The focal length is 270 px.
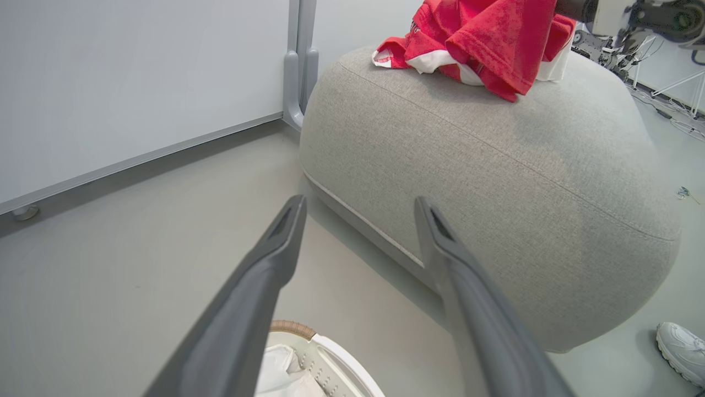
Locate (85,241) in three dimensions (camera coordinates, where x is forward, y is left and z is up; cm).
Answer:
(44.2, 47.2, -9.6)

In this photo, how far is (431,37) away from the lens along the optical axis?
367 mm

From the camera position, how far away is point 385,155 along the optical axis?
15.10 inches

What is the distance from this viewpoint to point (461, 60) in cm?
34.1

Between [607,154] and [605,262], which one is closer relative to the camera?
[605,262]

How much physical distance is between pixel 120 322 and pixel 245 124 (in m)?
0.47

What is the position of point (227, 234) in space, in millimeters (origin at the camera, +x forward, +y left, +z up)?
(519, 250, -91)

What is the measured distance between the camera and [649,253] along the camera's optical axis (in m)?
0.27

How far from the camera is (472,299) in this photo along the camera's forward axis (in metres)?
0.07

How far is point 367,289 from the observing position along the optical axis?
504 mm

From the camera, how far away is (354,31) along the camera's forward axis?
0.77 meters

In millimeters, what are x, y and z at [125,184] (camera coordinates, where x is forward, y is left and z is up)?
(544, 482, 6)

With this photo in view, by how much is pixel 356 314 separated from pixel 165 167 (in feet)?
1.75

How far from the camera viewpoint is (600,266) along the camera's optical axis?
28.7 cm

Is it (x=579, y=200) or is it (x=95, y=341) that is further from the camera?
(x=95, y=341)

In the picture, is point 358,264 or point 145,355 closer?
point 145,355

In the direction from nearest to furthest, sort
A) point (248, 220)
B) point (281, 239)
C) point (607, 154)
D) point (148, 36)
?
point (281, 239) < point (607, 154) < point (148, 36) < point (248, 220)

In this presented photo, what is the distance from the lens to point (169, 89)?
19.05 inches

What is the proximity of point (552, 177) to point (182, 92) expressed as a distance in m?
0.62

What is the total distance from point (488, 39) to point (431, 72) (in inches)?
3.22

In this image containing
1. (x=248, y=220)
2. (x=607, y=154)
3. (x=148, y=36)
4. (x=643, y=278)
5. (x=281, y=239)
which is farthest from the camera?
(x=248, y=220)

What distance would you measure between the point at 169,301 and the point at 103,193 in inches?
11.55

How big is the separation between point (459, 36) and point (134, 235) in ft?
2.00
